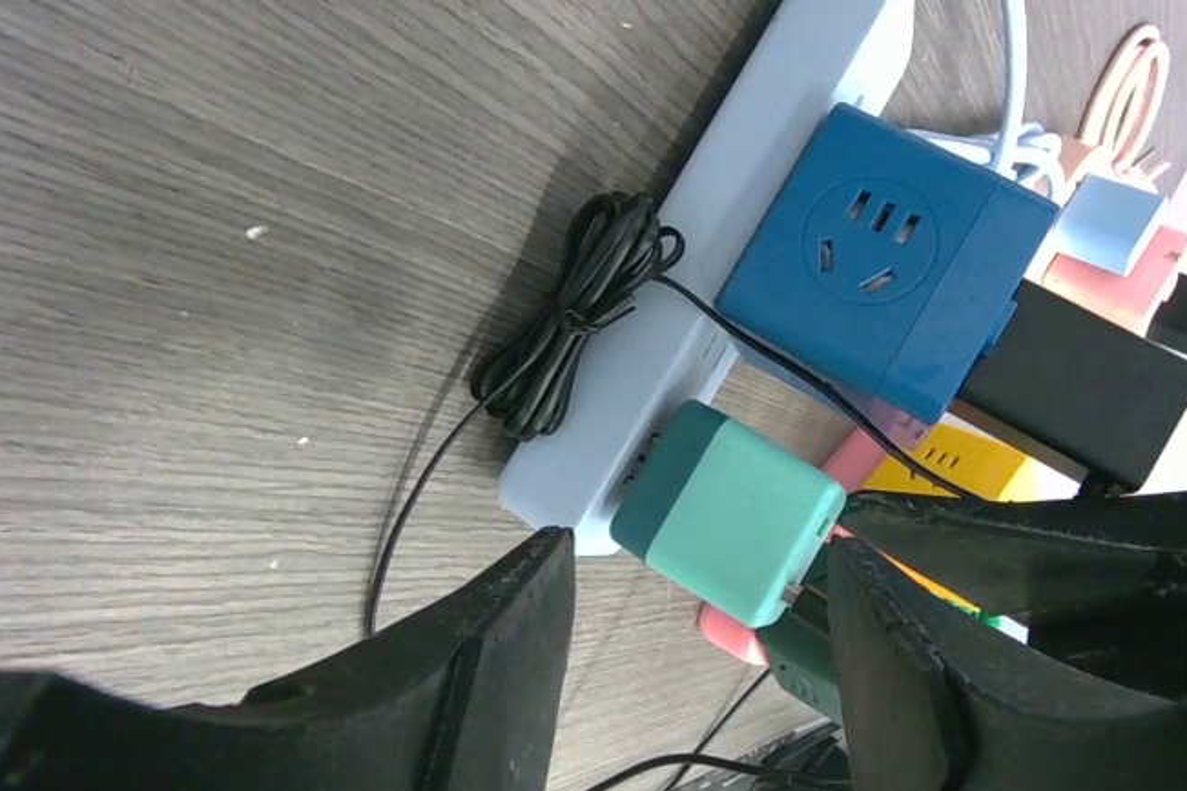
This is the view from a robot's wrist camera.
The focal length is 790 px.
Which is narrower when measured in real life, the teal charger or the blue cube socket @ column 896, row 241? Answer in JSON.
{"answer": "teal charger"}

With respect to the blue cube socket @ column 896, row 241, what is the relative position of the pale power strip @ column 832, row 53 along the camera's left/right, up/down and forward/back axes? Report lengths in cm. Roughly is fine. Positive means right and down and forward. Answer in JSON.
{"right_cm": -1, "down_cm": -5, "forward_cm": 2}

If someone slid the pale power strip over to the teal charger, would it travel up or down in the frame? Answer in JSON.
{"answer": "down"}

